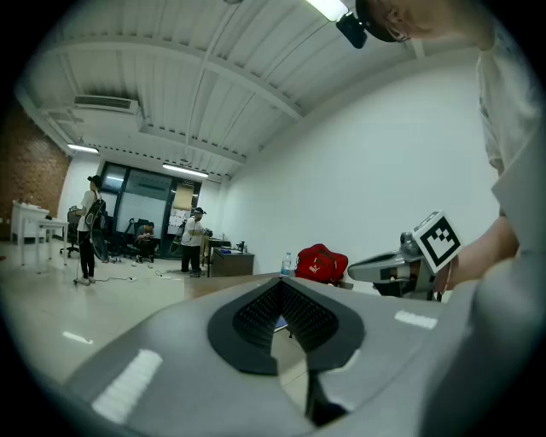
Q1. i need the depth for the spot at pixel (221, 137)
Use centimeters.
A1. Maybe 228.5 centimeters.

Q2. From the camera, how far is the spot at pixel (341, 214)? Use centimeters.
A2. 100.4 centimeters from the camera.

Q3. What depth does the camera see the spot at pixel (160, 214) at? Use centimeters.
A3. Approximately 304.3 centimeters.

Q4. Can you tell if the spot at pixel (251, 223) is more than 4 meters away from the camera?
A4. Nope.

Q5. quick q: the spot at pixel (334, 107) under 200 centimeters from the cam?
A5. Yep.

